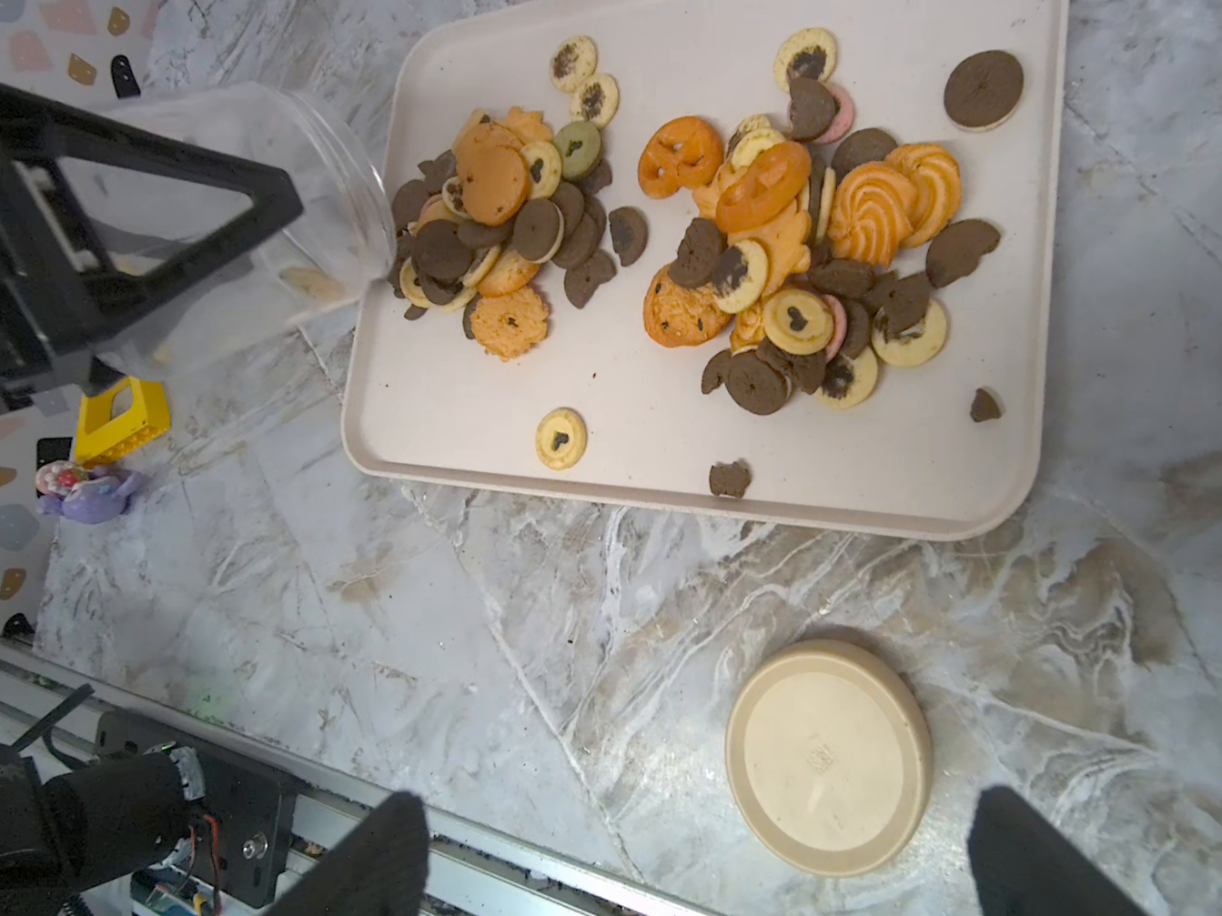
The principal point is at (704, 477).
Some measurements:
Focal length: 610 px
**In the camera's frame, with x forward, y left, z up, what is the (x, y, z) position of the round beige lid in cm?**
24.6, -5.1, -9.6

**Where is the small purple toy located with respect to the camera? Answer as x, y, z in cm, with axes x forward, y left, z up.**
45.5, 46.2, -1.5

